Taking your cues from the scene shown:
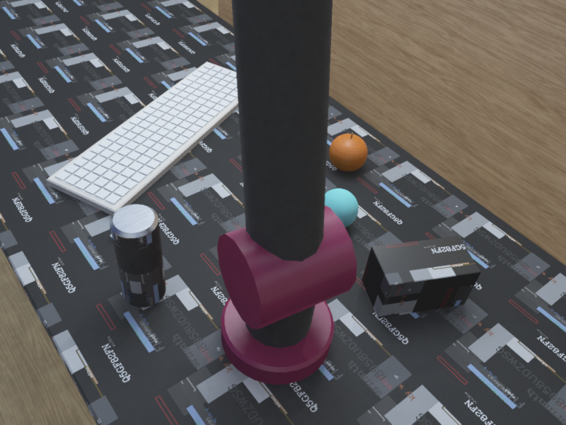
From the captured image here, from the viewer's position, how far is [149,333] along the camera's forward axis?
2.145 feet

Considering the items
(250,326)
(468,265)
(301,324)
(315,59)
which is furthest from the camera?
(468,265)

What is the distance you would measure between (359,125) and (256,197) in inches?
22.12

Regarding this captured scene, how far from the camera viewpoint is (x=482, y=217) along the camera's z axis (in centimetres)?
85.3

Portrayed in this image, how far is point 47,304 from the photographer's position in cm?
67.1

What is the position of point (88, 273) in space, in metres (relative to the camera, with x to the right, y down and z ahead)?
(-0.254, 0.080, 0.710)

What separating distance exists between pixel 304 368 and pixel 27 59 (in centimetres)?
85.0

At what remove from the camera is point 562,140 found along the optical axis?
1.00m

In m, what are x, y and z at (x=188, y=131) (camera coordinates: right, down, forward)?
(-0.160, -0.137, 0.921)

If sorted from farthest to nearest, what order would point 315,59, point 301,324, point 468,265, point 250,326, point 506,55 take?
point 506,55
point 468,265
point 301,324
point 250,326
point 315,59

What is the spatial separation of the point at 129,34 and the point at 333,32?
50.2 cm

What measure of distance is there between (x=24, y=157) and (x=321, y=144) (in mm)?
594

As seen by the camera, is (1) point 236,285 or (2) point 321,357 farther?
(2) point 321,357

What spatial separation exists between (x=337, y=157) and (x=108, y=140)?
373 mm

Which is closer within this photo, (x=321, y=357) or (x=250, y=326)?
(x=250, y=326)

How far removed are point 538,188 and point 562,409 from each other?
55.6 cm

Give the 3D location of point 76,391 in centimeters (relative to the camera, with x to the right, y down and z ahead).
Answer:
(-49.4, 42.8, 130.4)

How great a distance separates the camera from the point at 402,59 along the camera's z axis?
4.013ft

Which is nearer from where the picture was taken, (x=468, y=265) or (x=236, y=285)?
(x=236, y=285)

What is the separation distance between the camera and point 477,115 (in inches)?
44.17

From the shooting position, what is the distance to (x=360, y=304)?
28.00 inches

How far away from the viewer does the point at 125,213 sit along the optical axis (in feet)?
1.99

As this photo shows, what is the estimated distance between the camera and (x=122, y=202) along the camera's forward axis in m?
0.79
